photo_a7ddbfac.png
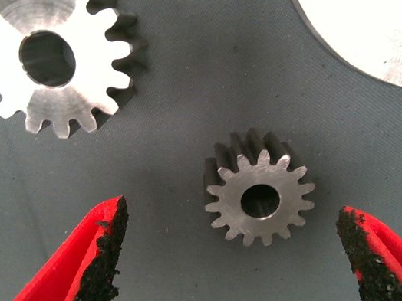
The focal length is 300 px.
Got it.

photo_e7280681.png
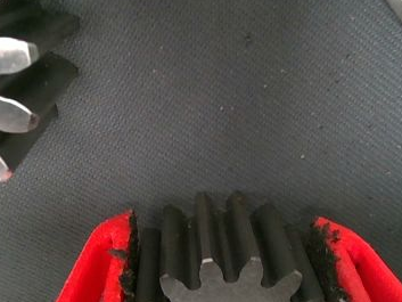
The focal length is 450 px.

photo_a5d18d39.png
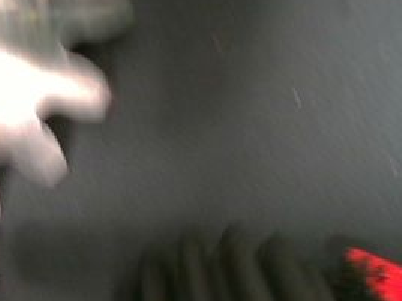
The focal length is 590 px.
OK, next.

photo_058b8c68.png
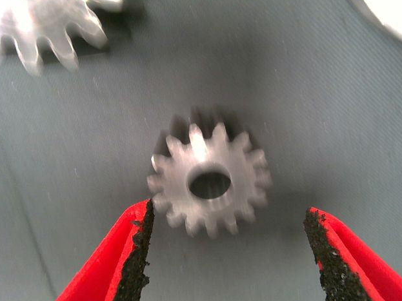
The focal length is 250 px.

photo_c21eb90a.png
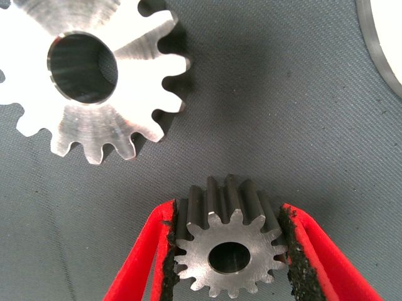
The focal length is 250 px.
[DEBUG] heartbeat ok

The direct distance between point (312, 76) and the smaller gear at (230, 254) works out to 0.071 m.
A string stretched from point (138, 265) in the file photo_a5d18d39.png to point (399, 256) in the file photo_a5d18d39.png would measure 0.049 m.
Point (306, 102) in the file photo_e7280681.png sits 0.097 m from the camera.
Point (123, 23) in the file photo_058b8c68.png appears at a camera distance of 0.089 m.
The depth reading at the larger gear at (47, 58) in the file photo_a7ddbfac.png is 0.096 m.
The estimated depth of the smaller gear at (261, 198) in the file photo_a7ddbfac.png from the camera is 0.125 m.
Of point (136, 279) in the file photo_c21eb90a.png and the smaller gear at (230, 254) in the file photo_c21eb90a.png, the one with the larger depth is the smaller gear at (230, 254) in the file photo_c21eb90a.png.
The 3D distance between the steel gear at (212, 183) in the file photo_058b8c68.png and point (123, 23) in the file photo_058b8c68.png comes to 0.065 m.
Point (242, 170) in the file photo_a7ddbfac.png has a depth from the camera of 0.111 m.
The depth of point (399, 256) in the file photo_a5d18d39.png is 0.116 m.
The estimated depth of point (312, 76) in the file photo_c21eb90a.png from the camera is 0.088 m.
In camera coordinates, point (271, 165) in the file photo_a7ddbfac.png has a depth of 0.111 m.
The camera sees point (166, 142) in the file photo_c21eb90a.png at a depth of 0.098 m.
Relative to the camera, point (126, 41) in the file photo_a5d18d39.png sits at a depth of 0.092 m.
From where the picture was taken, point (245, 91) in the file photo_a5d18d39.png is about 0.099 m away.
